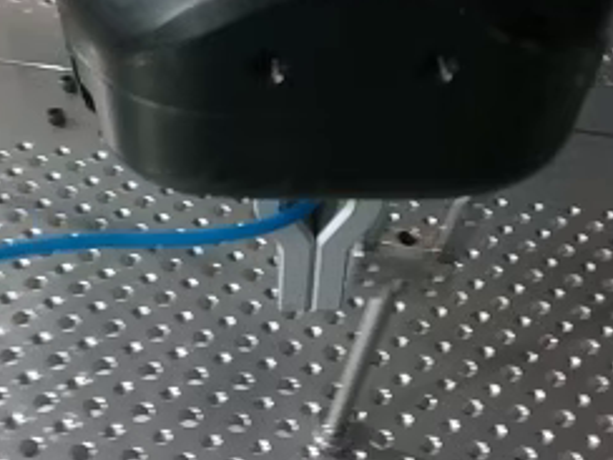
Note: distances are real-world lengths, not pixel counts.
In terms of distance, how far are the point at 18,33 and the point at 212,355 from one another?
264 mm

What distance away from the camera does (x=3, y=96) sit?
430mm

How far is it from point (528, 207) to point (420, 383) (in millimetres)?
140

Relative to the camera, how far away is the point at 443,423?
330mm

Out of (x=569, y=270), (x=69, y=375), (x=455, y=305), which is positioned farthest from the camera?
(x=569, y=270)

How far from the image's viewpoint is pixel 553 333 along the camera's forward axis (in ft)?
1.215

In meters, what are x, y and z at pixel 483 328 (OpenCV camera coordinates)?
(0.083, 0.046, 0.366)

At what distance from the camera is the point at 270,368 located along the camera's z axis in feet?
1.101

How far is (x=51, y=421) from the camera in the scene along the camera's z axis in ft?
0.984

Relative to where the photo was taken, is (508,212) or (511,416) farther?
(508,212)

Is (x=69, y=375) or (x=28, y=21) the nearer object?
(x=69, y=375)

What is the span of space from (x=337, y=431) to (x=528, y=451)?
84 millimetres

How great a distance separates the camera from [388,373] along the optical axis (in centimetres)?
34.1

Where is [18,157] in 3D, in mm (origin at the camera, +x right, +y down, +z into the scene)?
(-153, -39, 400)

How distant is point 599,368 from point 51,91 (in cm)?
32.7

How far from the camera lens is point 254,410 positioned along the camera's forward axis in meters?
0.318

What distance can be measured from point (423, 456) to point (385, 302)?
0.104 m

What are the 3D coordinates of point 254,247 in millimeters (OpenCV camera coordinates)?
(-26, 9, 383)

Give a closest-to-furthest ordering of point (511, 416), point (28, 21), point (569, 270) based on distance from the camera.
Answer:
point (511, 416) → point (569, 270) → point (28, 21)

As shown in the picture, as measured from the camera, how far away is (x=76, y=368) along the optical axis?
318 mm

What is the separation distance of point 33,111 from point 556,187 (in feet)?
0.977

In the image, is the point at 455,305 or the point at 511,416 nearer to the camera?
the point at 511,416

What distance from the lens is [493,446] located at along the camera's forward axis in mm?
324
